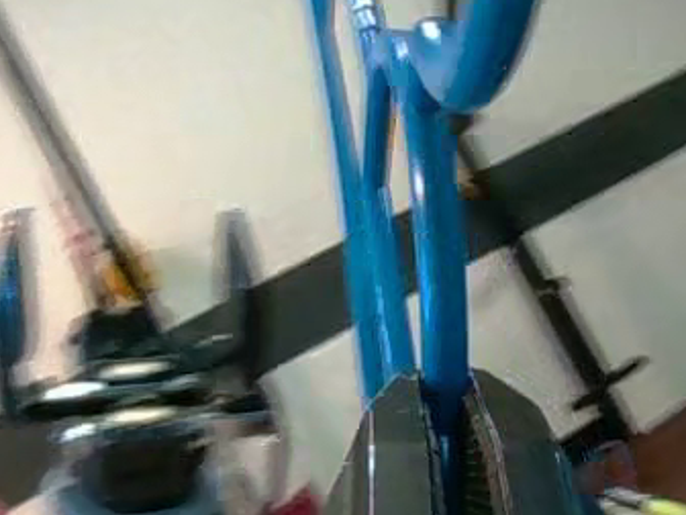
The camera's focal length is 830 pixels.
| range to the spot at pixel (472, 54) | 7.3 centimetres |
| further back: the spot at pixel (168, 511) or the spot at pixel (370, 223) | the spot at pixel (168, 511) |
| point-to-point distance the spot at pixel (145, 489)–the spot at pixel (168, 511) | 1.7 centimetres |
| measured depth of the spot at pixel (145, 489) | 34.8 centimetres |
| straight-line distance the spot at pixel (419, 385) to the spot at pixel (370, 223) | 6.8 centimetres |
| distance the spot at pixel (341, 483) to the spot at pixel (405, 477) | 0.6 centimetres |
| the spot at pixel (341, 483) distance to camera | 8.2 centimetres |
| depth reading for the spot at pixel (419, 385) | 9.7 centimetres |
